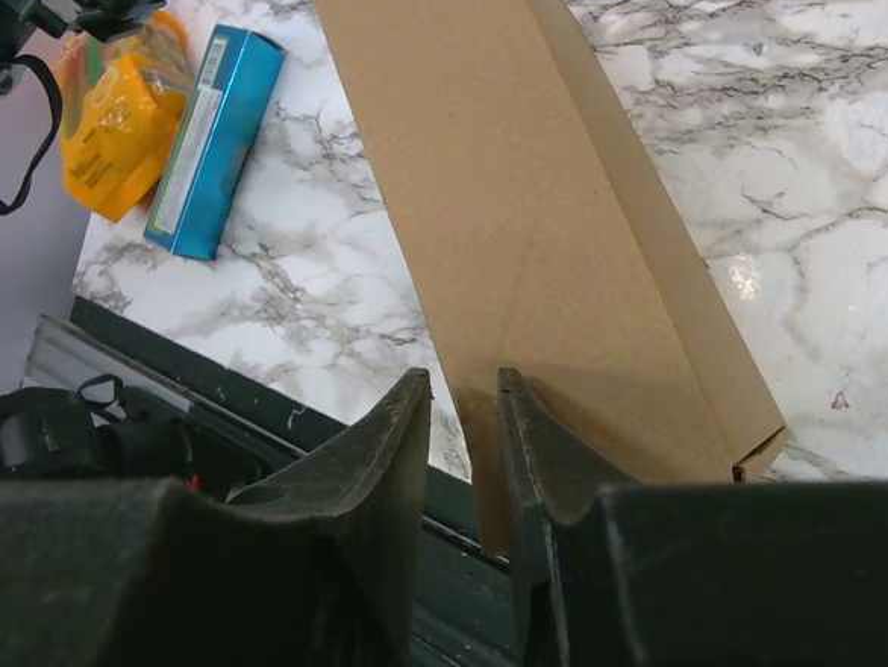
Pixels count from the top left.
hmm, the box seen at (244,61)... left of my hand or right?

left

Distance the end effector must still advance to come level with the box seen at (244,61)?

37.0 cm

